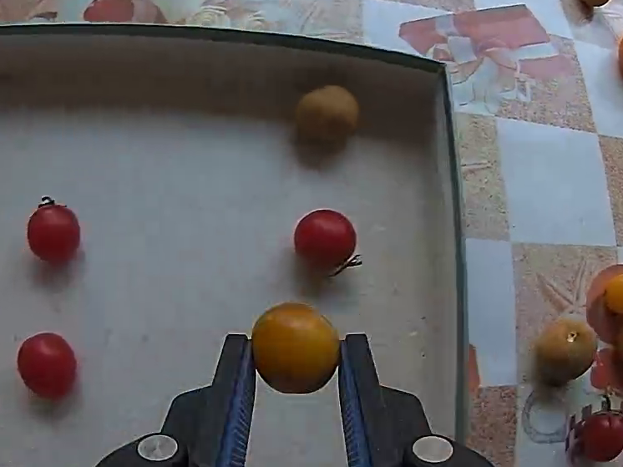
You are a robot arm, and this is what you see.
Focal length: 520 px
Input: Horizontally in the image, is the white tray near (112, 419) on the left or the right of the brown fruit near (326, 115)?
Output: Left
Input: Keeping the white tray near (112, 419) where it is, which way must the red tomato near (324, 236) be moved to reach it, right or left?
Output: Left
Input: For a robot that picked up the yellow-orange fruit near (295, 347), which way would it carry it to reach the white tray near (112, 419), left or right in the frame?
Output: Left
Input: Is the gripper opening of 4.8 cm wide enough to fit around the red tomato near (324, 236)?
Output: Yep
